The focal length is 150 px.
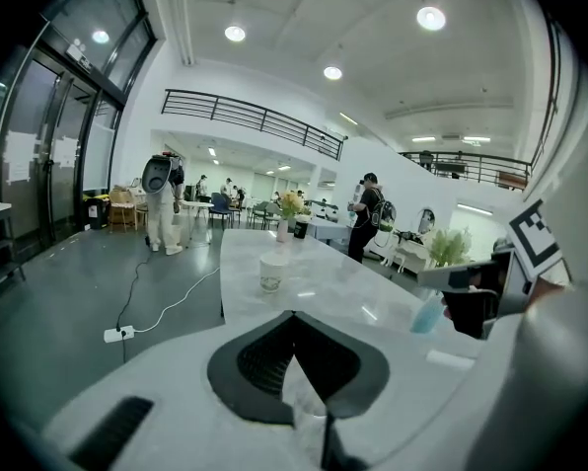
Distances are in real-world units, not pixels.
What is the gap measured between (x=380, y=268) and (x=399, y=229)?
44.30 inches

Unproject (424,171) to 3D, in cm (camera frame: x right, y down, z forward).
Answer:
(306.9, -152.2, 268.5)

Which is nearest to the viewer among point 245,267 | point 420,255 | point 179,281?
point 245,267

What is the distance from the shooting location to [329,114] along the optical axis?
4761mm

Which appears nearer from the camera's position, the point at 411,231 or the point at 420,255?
the point at 420,255

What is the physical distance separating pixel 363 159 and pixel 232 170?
481.7cm

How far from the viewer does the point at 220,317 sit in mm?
1040

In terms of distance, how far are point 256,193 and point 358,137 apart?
4.242 meters

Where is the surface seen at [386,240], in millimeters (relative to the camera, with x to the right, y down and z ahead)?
(2285, 118, 3354)

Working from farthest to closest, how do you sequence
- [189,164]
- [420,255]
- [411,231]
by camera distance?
[189,164]
[411,231]
[420,255]

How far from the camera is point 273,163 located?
17.364 feet

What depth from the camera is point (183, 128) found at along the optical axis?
3019mm

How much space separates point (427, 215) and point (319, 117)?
15.984 feet

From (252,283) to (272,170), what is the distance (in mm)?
5768

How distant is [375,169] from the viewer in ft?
12.444

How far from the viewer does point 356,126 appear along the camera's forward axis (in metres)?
5.487

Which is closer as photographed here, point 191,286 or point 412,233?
point 191,286

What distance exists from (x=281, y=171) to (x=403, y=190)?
13.935ft

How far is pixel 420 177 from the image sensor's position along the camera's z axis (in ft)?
9.090

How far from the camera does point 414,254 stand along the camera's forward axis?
264.2 cm

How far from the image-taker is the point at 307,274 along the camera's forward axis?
20.80 inches

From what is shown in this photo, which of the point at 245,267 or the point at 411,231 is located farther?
the point at 411,231

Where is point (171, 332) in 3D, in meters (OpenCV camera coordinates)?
(-0.852, 0.669, 0.748)
